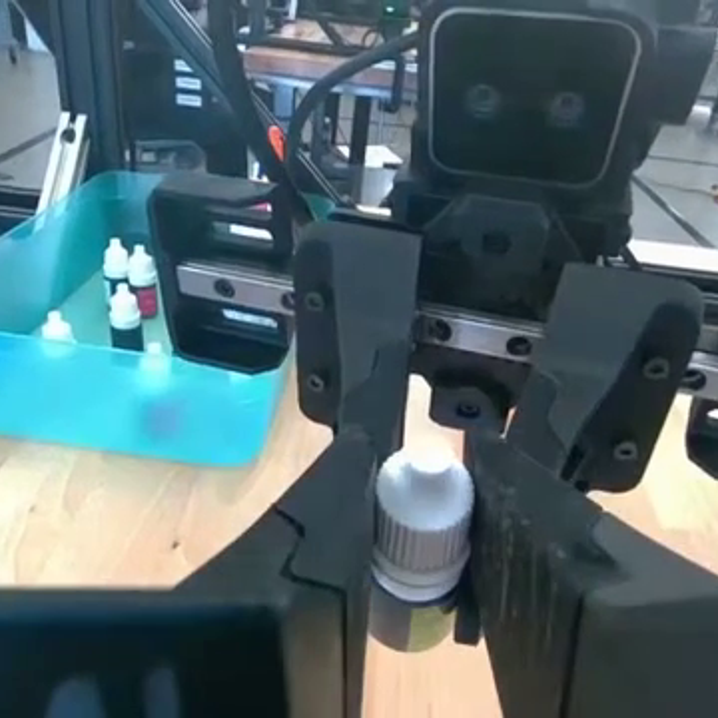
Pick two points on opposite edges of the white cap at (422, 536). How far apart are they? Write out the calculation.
True span: about 2.3 cm
Edge pixels: (419, 601), (427, 450)
Span in pixels = sqrt((427 - 419)^2 + (601 - 450)^2) = 151 px
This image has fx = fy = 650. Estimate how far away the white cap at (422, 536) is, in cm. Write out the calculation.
Depth = focal length * true span / span in pixels = 650 * 2.3 / 151 = 9.9 cm
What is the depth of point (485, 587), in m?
0.091
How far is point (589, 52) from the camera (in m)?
0.135
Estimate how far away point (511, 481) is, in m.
0.084
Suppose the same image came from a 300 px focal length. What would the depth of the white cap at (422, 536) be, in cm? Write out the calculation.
Depth = focal length * true span / span in pixels = 300 * 2.3 / 151 = 4.6 cm
